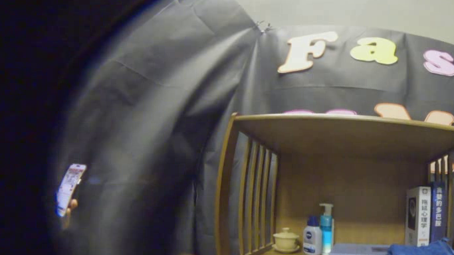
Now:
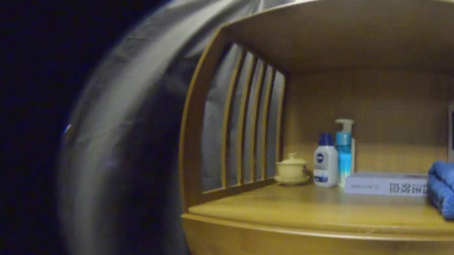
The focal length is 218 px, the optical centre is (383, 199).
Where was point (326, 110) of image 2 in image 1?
[311, 189]
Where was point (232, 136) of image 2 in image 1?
[245, 216]
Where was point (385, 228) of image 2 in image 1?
out of view
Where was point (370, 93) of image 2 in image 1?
[346, 178]
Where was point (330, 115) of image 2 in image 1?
[314, 194]
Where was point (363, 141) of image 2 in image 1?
[341, 220]
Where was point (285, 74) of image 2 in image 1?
[277, 155]
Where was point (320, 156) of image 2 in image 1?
[308, 233]
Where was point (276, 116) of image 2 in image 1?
[271, 192]
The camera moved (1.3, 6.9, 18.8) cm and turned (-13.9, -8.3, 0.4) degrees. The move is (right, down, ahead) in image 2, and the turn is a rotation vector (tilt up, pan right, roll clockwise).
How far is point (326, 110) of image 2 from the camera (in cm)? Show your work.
Match in image 1: (311, 189)
Lens distortion: too large to triangulate
Estimated depth ≈ 52.9 cm
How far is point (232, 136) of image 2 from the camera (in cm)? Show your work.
Match in image 1: (245, 216)
Lens distortion: too large to triangulate
Estimated depth ≈ 33.0 cm
